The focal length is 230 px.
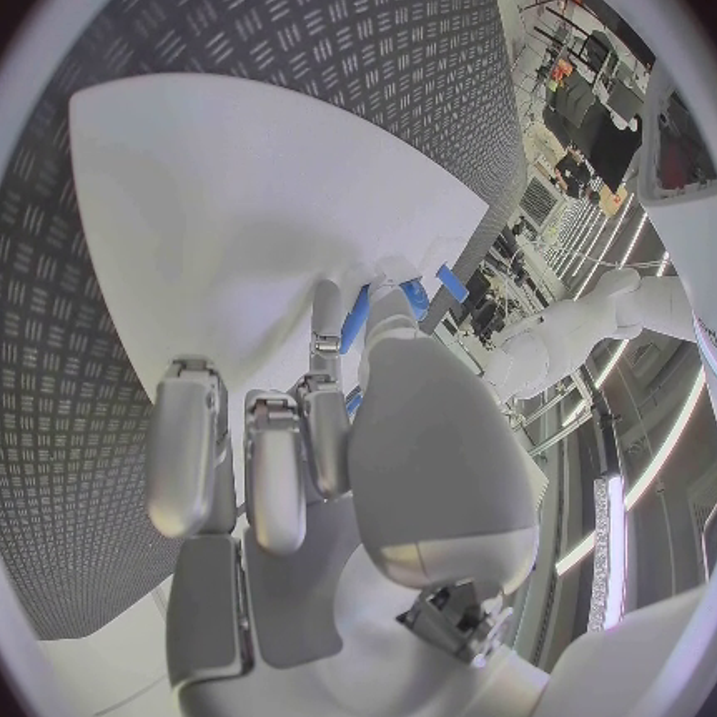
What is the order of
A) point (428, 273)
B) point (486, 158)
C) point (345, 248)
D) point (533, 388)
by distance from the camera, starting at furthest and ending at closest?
point (533, 388) → point (428, 273) → point (486, 158) → point (345, 248)

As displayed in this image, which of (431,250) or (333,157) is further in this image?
(431,250)

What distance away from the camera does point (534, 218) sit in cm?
191.7

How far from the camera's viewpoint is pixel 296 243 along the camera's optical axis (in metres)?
0.089

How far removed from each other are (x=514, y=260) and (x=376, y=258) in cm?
76.8

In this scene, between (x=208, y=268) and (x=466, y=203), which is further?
(x=466, y=203)

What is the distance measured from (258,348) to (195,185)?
0.076m

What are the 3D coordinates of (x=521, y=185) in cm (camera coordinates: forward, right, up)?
(37.7, 37.4, 32.2)

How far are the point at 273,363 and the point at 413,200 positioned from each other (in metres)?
0.123

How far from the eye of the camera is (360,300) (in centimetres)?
14.3

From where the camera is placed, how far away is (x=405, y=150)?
97mm

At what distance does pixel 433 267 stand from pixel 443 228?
2.04 inches

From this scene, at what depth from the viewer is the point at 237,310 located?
8.7 centimetres

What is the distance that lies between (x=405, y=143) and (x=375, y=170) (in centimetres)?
2.3

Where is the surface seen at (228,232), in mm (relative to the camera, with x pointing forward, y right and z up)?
(63, -43, 34)

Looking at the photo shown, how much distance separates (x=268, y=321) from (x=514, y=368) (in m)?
0.399

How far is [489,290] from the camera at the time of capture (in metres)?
1.667

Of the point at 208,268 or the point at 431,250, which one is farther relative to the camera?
the point at 431,250

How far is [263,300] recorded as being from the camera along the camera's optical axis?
0.313 ft

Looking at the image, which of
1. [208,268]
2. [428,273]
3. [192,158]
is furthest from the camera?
[428,273]

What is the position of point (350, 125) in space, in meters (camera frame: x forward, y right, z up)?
(0.068, -0.003, 0.071)

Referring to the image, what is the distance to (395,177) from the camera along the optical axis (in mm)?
105

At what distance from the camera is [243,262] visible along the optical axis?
0.247 ft
